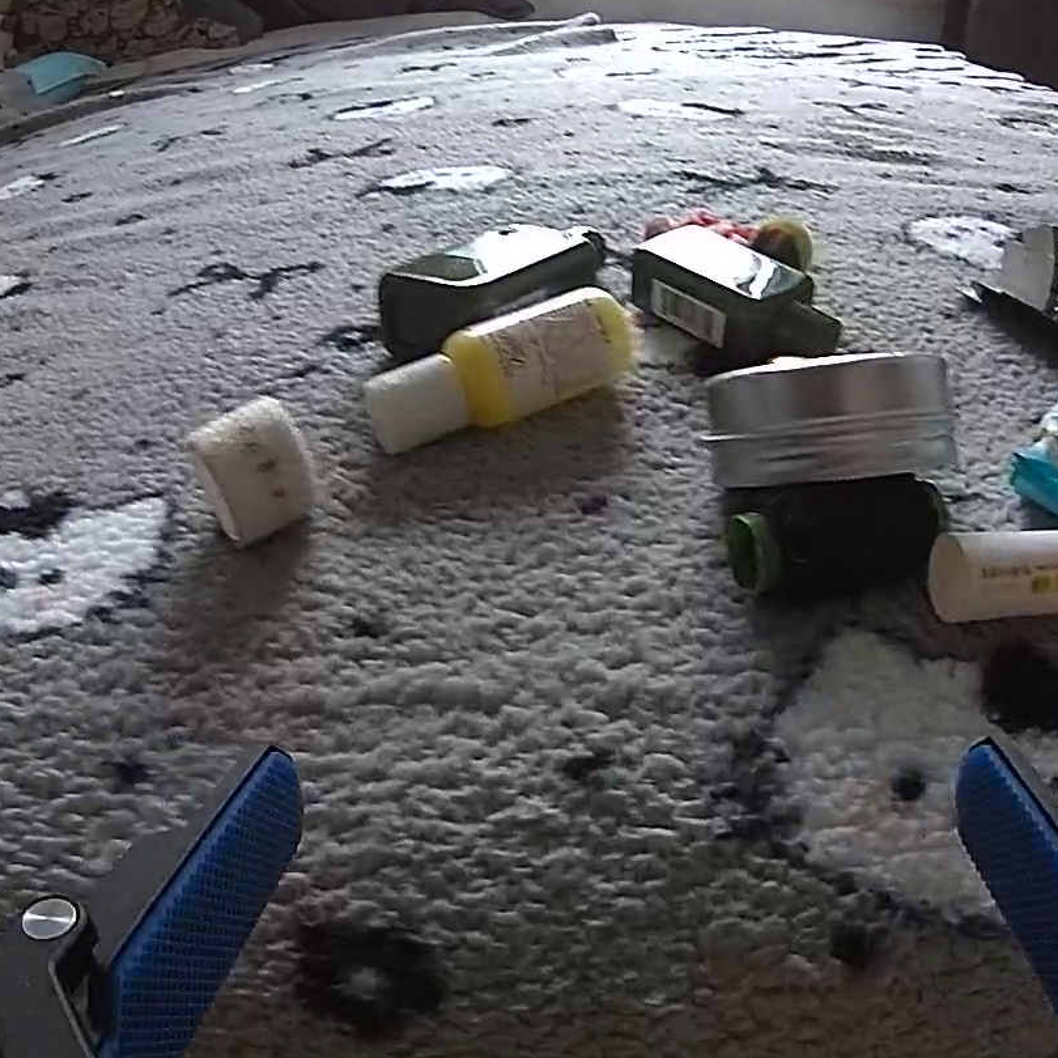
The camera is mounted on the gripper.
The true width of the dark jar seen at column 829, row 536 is 3 cm.
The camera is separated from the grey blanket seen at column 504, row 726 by 16 cm.
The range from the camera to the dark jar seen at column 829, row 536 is 18 cm.
